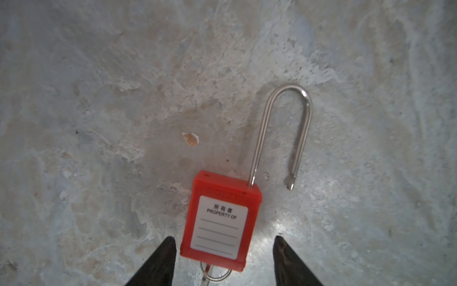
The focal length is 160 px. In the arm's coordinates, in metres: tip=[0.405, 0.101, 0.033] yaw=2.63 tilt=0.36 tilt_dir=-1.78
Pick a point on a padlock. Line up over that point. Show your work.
Padlock: pixel (226, 199)
Going straight down, the gripper lands at: (218, 246)
Gap right in the image ~ 0.005 m
Gap up in the image ~ 0.027 m
Image right, in the arm's axes = (cos(yaw), sin(yaw)) = (cos(2.63), sin(2.63)) = (-0.872, 0.490)
Image up, in the arm's axes = (-sin(yaw), cos(yaw)) = (-0.490, -0.872)
Move = gap right * image right + gap up * image up = 0.005 * (-0.872, 0.490) + 0.027 * (-0.490, -0.872) = (-0.018, -0.021) m
Goal = tip + move = (0.405, 0.101) + (-0.018, -0.021) = (0.387, 0.080) m
Length of the move = sqrt((-0.018)**2 + (-0.021)**2) = 0.028 m
Already lined up (within 0.02 m)? 0.028 >= 0.02, so no
